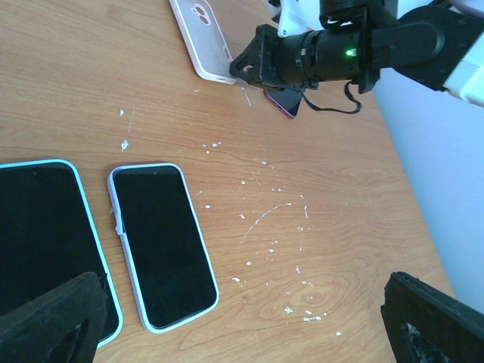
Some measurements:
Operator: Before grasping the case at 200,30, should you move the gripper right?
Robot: no
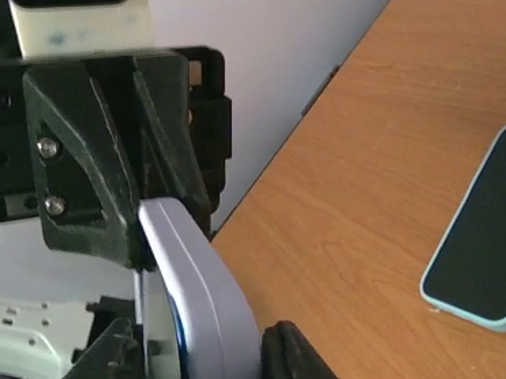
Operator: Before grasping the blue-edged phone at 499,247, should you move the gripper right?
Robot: yes
